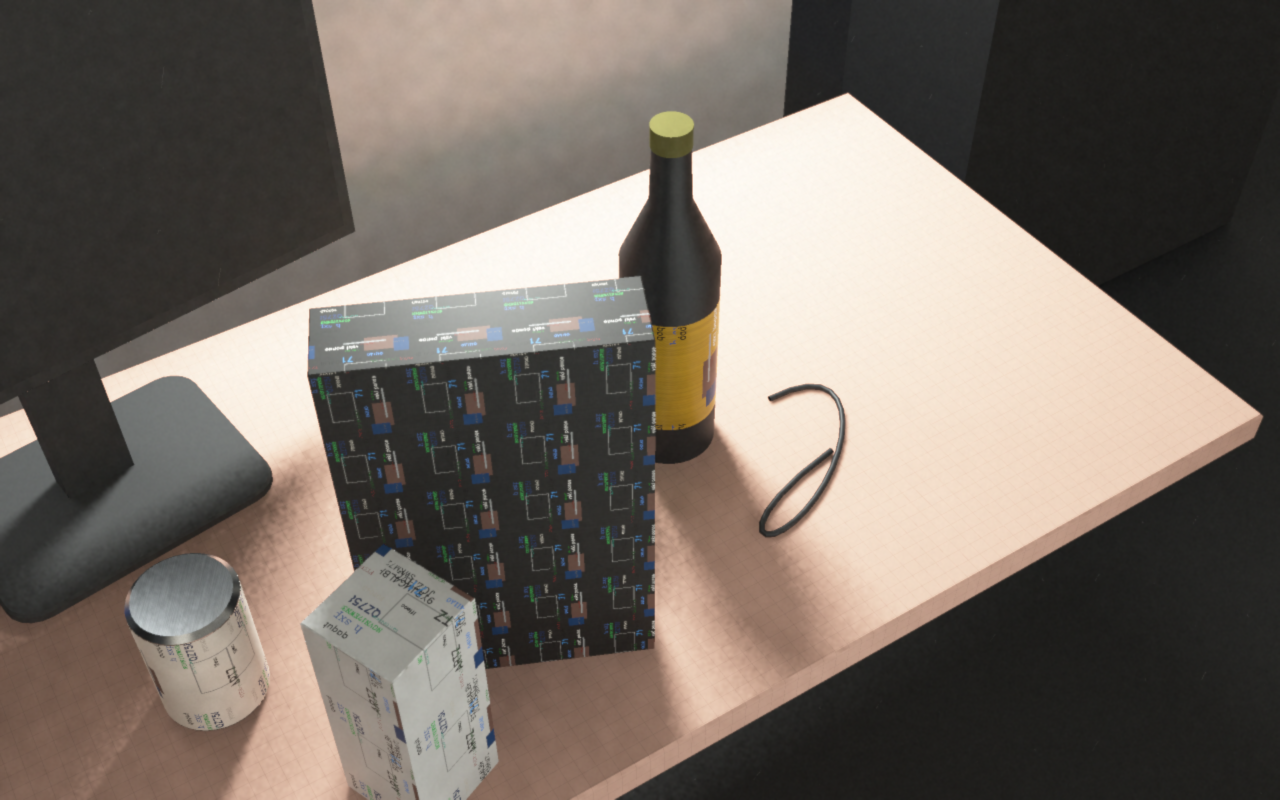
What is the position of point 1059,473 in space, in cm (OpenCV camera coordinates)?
(33.5, 5.9, 115.1)

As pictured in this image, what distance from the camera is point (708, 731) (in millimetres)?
998

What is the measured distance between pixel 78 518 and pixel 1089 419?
0.812m

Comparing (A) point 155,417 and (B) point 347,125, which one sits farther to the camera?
(B) point 347,125

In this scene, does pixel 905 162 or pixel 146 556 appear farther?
pixel 905 162

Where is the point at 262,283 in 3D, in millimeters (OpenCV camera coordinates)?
(-371, -115, 1418)

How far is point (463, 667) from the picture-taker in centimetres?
86.7

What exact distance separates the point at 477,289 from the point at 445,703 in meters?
0.527

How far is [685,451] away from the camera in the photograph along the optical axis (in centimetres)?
115.4

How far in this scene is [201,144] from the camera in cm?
101.2

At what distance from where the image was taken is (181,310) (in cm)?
108.3

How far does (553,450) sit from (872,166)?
26.96 inches

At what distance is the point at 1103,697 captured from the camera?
1916 mm

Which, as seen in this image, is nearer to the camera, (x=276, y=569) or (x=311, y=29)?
(x=311, y=29)

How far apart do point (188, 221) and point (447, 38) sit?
0.407 m

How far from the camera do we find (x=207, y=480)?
113.8 cm

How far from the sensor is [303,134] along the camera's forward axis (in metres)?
1.067
